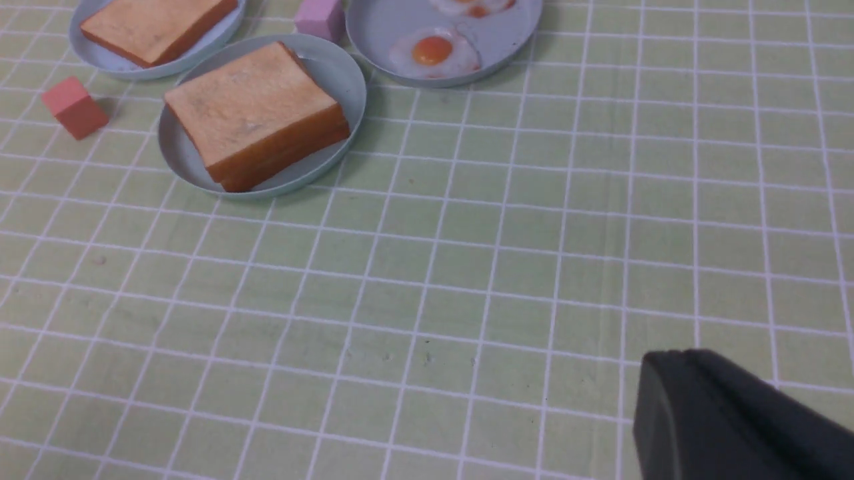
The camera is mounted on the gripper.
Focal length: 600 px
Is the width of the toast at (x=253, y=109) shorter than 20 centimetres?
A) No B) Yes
B) Yes
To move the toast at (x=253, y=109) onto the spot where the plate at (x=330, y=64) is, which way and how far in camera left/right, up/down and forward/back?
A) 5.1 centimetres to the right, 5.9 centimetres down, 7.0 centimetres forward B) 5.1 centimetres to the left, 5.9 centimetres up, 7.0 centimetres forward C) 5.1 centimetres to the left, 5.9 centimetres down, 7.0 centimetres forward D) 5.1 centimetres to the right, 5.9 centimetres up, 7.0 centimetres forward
D) 5.1 centimetres to the right, 5.9 centimetres up, 7.0 centimetres forward
